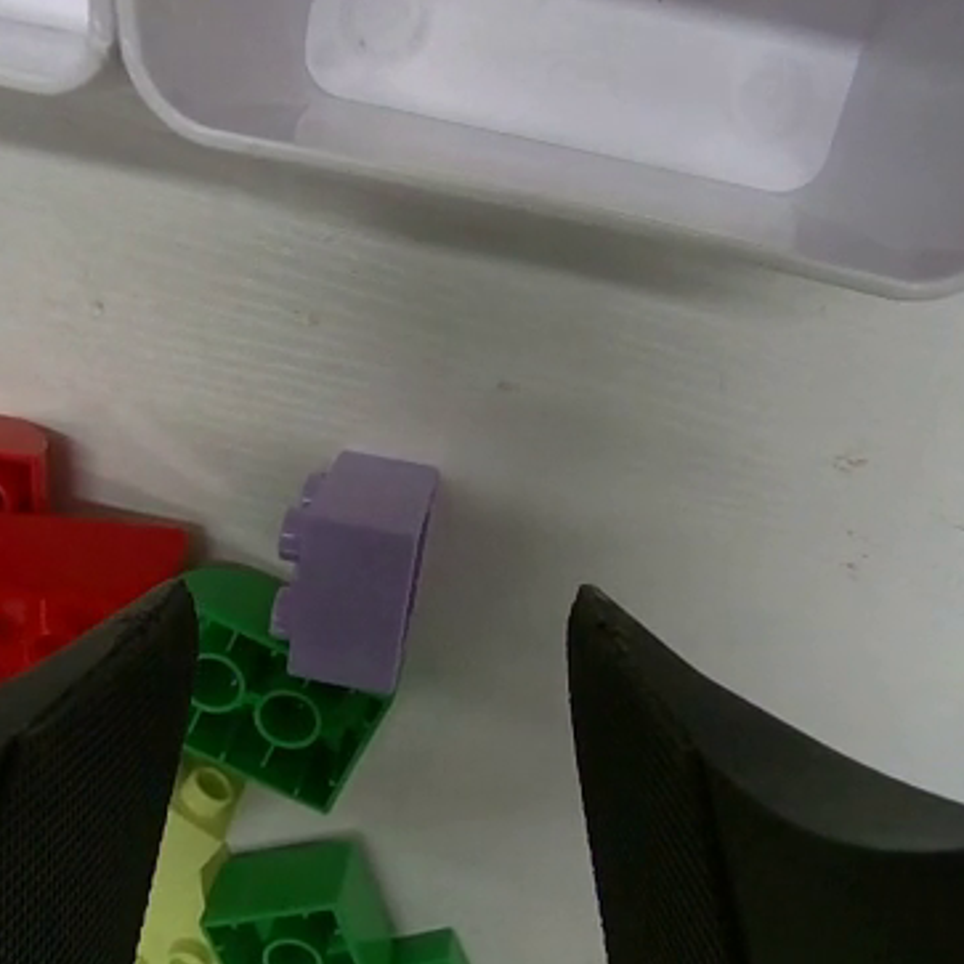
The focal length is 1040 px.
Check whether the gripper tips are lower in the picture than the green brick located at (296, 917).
no

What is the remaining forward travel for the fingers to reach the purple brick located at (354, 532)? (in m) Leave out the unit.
0.02

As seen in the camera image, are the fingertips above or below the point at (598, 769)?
above

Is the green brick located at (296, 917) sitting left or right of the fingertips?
left

